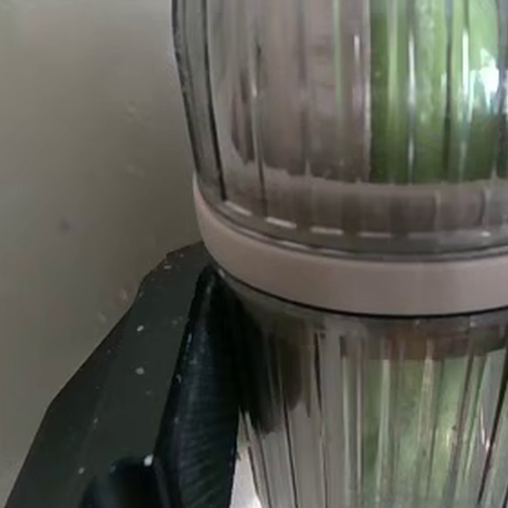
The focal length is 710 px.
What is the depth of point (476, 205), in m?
0.061
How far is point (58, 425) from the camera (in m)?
0.061
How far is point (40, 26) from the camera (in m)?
0.084
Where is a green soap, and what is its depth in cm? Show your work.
Location: (456, 35)
Edge pixels: (372, 56), (498, 55)
Apparent size = sqrt((498 - 372)**2 + (56 - 55)**2) = 126 px
Real size ~ 1.0 cm
Depth = focal length * real size / apparent size = 710 * 1.0 / 126 = 5.6 cm
